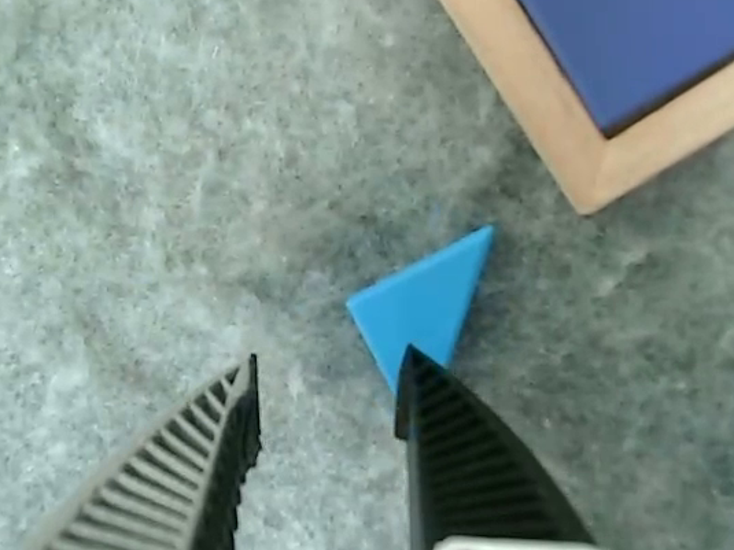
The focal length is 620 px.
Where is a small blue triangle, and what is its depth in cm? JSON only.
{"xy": [419, 305], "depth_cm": 13.2}
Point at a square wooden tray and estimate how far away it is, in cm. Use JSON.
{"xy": [594, 168], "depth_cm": 12.3}
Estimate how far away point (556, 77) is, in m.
0.122
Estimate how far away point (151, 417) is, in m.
0.155
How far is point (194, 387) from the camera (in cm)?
15.2
